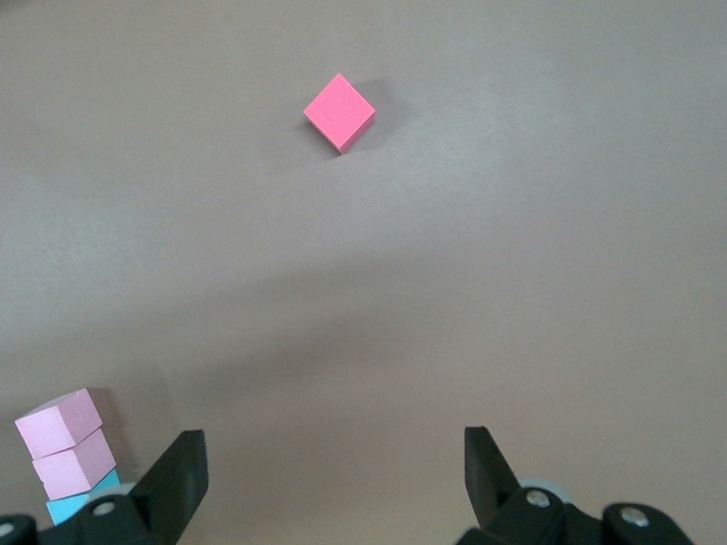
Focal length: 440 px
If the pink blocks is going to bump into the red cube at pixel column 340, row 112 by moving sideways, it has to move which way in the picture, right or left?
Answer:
right
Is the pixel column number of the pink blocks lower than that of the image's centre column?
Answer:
yes
